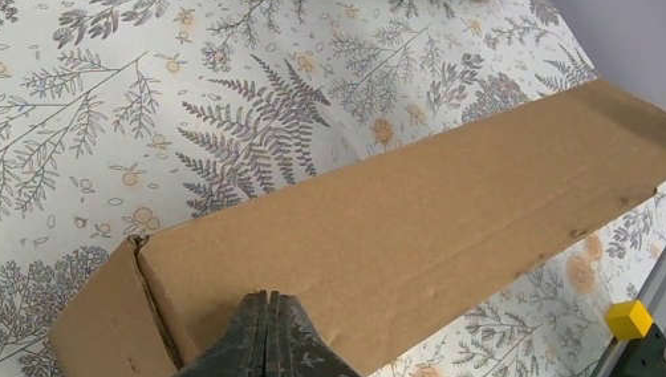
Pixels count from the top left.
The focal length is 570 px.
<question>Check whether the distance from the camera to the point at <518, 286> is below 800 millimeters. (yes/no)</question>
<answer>yes</answer>
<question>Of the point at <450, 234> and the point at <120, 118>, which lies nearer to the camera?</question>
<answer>point at <450, 234></answer>
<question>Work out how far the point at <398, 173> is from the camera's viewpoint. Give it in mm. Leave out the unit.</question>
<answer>198</answer>
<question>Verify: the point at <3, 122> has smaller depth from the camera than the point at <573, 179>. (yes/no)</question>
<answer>no</answer>
